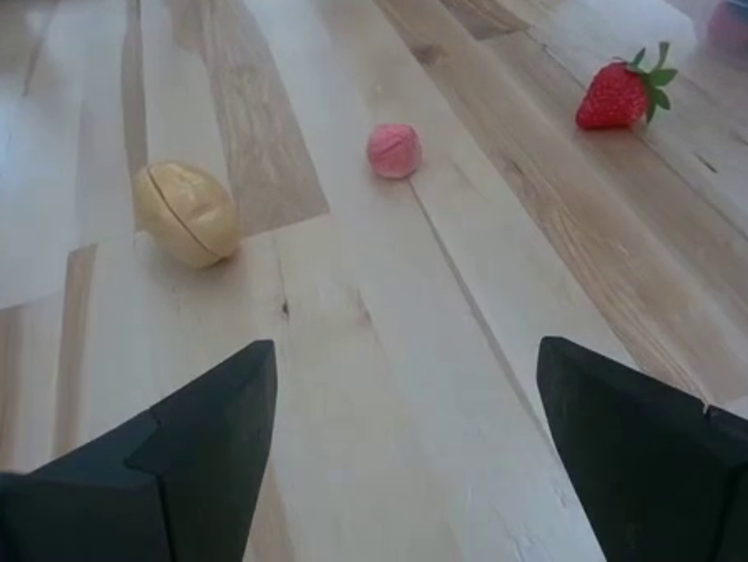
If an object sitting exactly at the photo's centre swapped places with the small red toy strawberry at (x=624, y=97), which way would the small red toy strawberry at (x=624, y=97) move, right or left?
left

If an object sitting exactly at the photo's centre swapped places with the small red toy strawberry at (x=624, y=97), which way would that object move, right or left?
right

